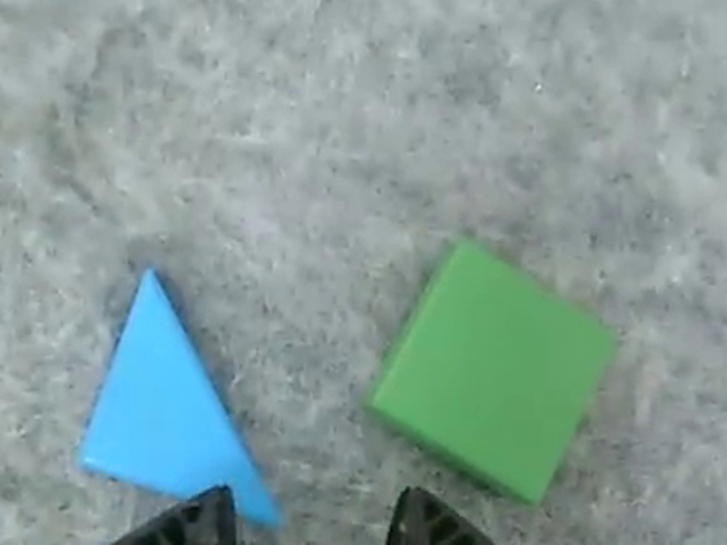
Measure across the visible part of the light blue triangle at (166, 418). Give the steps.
Actual size ≈ 2.4 cm
Edge pixels: (82, 462), (216, 394)
Apparent size = √((216 − 82)² + (462 − 394)²) = 150 px
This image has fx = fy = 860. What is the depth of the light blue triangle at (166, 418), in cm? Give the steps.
Depth = focal length × actual size / apparent size = 860 × 2.4 / 150 = 13.8 cm
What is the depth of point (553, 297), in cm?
15.8
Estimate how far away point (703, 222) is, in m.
0.178
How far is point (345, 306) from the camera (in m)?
0.159
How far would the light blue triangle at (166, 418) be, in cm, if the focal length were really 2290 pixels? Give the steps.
Depth = focal length × actual size / apparent size = 2290 × 2.4 / 150 = 36.6 cm
